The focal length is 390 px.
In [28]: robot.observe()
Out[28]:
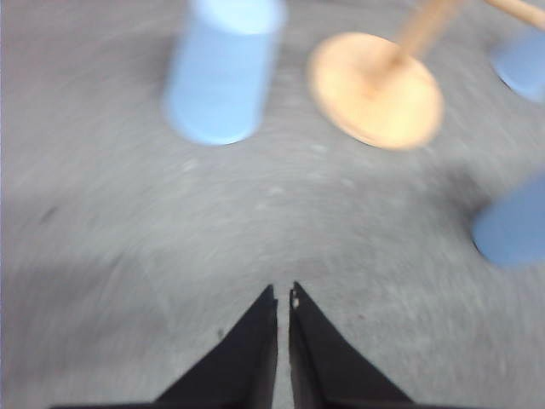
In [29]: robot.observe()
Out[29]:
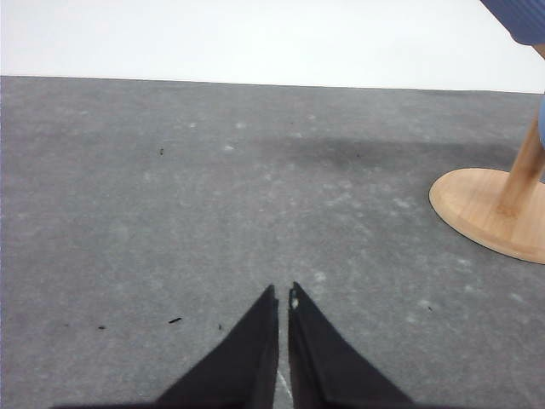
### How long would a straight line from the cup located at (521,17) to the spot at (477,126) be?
Roughly 34.8cm.

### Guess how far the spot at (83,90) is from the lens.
Roughly 60.0cm.

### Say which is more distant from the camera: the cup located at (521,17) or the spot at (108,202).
The spot at (108,202).

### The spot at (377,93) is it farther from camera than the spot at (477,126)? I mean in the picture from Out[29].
Yes.

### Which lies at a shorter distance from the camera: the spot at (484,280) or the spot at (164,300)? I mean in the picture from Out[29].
The spot at (164,300).

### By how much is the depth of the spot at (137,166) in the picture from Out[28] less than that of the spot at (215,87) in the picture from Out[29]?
35.3cm.

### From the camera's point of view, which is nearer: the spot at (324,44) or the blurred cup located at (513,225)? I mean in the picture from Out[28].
The blurred cup located at (513,225).

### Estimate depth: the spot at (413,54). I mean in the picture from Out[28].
Roughly 37.4cm.

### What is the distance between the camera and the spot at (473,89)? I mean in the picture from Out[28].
Roughly 48.8cm.

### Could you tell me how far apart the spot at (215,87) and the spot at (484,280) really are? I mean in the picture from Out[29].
Roughly 52.4cm.

